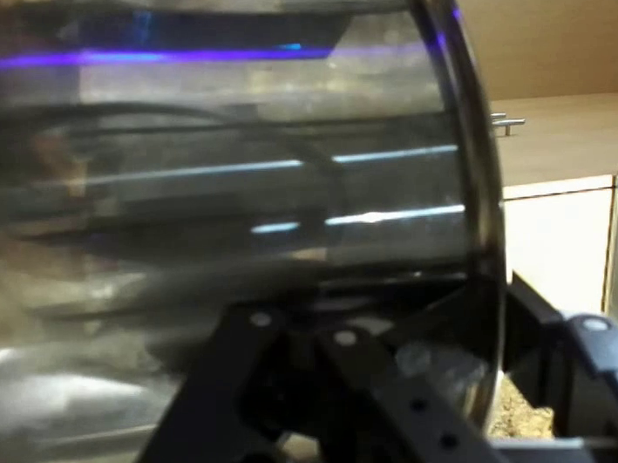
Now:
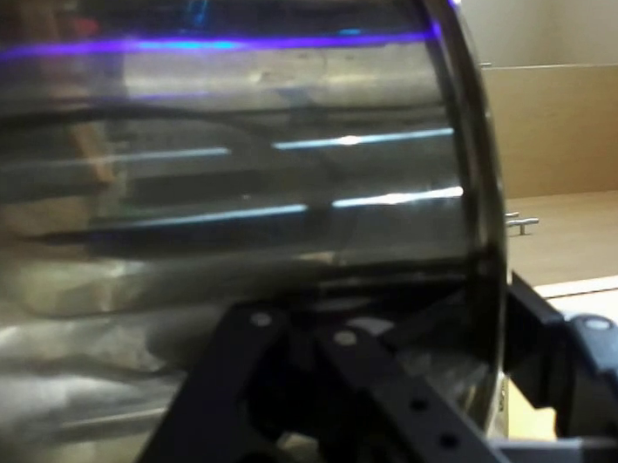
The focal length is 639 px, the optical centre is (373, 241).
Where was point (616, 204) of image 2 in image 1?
[607, 105]
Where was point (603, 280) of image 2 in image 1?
[581, 180]
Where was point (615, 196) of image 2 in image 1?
[608, 97]
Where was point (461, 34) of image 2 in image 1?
moved
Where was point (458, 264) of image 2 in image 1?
moved
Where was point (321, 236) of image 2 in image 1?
moved
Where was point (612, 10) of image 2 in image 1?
out of view
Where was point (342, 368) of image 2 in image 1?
on the gripper
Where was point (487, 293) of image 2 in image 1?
on the gripper
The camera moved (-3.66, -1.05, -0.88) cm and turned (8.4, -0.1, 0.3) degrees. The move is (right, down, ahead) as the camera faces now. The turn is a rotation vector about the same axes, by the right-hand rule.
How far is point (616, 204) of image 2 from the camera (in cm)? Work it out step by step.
Same point in image 1: (607, 105)
Lens distortion: small
Without the rotation = (607, 105) rotated by (-8.4, 0.1, -0.3) degrees = (603, 199)
Parallax in x = 603 - 616 = -13 px
Pixels from centre = 603 - 373 = 230 px
Depth = (focal length · move right - pixels from centre · move ahead) / parallax = (639 · (-3.66) - 230 · (-0.88)) / (-13) = (-2338.74 - (-202.4)) / (-13) = -2136.34 / (-13) = 164.3 cm
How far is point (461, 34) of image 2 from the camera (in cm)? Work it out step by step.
Same point in image 1: it moved, so can't triangulate
Depth ≈ 14.7 cm
